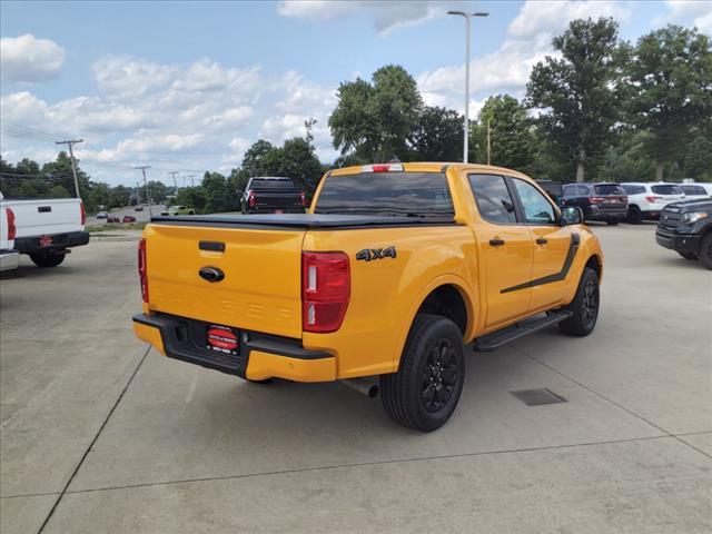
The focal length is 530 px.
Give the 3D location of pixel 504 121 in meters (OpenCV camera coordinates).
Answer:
(15.49, -15.15, 55.50)

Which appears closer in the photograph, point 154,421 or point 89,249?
point 154,421

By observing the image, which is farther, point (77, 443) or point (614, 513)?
point (77, 443)

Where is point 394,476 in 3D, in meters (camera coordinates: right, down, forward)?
(0.22, 1.21, 3.07)

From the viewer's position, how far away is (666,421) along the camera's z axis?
3.74 m

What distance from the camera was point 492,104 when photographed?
5975 cm

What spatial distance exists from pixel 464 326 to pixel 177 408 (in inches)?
90.1

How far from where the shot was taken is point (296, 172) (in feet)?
206

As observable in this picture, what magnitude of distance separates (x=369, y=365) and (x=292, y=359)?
1.56 feet

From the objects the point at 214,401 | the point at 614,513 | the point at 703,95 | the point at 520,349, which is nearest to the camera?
the point at 614,513

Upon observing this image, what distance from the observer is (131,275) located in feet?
33.0

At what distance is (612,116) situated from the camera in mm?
33625

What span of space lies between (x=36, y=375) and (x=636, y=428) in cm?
493

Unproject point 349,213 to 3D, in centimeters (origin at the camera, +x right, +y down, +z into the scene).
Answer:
(-5, -46, 458)

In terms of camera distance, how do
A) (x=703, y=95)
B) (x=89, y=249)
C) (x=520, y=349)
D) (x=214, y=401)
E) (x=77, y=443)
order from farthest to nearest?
(x=703, y=95), (x=89, y=249), (x=520, y=349), (x=214, y=401), (x=77, y=443)

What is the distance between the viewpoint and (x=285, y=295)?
9.69ft

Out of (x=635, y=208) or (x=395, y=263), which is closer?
(x=395, y=263)

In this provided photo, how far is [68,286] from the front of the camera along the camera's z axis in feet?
29.1

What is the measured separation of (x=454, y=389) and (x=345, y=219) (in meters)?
1.54

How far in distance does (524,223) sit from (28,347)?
5155 mm

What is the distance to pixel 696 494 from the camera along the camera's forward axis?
9.30 ft

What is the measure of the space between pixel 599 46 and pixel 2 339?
36.5m

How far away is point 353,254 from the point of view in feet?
9.50
